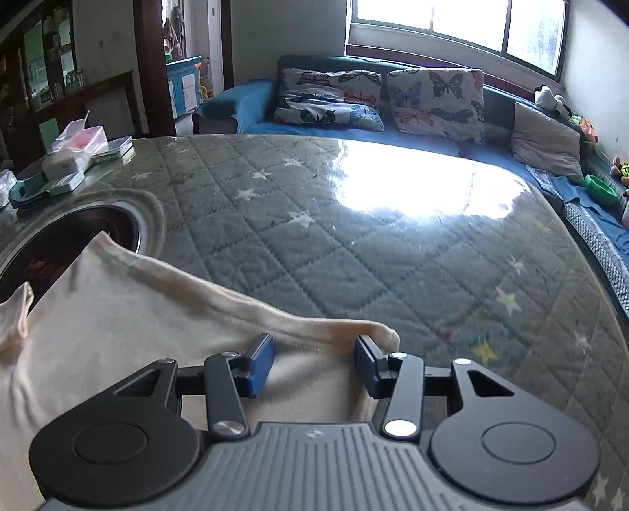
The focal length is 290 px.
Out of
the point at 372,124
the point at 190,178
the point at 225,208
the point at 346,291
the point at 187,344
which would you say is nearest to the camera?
the point at 187,344

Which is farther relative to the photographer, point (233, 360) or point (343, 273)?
point (343, 273)

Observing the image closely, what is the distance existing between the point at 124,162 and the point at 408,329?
1.581 feet

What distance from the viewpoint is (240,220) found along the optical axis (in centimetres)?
26.4

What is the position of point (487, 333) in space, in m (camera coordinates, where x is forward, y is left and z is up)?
(0.182, -0.125, -0.045)

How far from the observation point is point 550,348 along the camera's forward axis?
16.9 cm

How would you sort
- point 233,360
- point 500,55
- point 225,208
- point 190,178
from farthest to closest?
point 500,55 > point 190,178 > point 225,208 > point 233,360

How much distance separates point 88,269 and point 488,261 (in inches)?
14.72

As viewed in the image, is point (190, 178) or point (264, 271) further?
point (190, 178)

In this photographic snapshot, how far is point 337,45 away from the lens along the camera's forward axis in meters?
1.488

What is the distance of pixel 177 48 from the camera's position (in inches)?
102.22

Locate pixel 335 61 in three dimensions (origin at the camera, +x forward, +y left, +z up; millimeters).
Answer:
(1472, -125, 1314)

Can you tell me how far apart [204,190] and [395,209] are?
0.685 ft

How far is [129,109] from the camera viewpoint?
6.075 ft

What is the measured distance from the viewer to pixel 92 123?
5.617 feet

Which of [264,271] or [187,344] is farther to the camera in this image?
[264,271]

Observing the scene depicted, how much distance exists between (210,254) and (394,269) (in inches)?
5.95

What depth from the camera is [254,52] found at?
155.7 centimetres

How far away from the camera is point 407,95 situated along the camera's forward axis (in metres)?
1.446

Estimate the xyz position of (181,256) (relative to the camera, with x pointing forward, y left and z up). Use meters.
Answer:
(0.228, 0.113, 0.013)

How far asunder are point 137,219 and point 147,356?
0.178 m

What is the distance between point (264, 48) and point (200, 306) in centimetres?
206.6

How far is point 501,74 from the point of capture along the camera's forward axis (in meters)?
1.732
